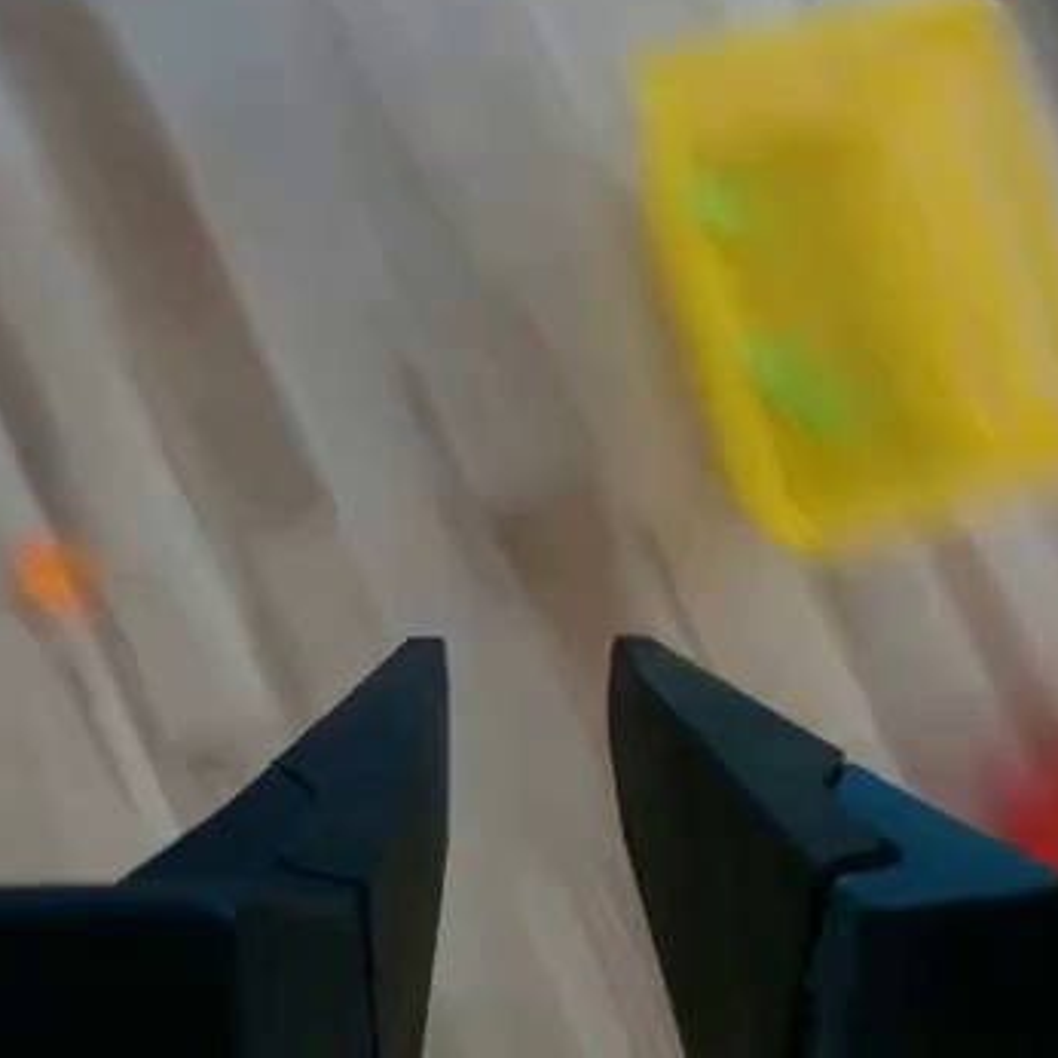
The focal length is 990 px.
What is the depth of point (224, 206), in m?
0.33
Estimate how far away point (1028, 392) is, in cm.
31.2
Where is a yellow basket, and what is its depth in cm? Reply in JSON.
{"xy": [869, 267], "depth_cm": 34.2}
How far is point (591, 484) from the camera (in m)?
0.33
